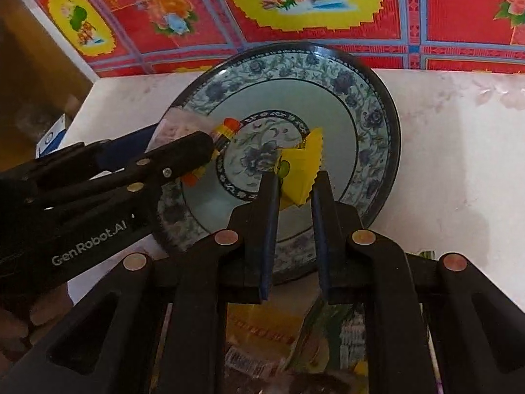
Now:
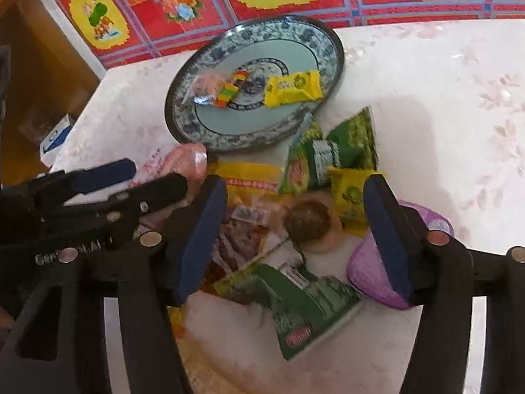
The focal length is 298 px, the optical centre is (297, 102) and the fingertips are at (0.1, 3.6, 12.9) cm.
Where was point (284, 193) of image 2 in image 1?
[292, 367]
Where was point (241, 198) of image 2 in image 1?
[238, 340]
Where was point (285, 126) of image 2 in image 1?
[301, 249]
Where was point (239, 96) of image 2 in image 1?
[240, 174]
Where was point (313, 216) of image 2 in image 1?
[327, 392]
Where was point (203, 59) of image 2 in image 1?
[196, 99]
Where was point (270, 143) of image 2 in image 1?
[280, 279]
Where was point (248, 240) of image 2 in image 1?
[243, 391]
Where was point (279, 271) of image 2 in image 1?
out of view
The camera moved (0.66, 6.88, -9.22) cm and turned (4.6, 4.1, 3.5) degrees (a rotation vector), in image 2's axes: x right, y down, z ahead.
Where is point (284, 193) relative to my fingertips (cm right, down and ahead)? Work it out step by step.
Match in image 1: (292, 367)
Lens distortion: too large to triangulate
Depth by eye ≈ 17.5 cm
Right of the camera ≈ -0.8 cm
Down from the camera ≈ 5.5 cm
Offset = (right, down, depth) - fingertips = (-0.8, 5.5, 17.5) - (0.1, 3.6, 12.9) = (-0.9, 1.9, 4.6) cm
Between the fingers? no
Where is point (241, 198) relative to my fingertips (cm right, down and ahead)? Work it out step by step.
Match in image 1: (238, 340)
Lens distortion: too large to triangulate
Depth by eye ≈ 19.6 cm
Right of the camera ≈ -3.8 cm
Down from the camera ≈ 6.6 cm
Offset = (right, down, depth) - fingertips = (-3.8, 6.6, 19.6) - (0.1, 3.6, 12.9) = (-3.9, 3.0, 6.7) cm
Between the fingers? no
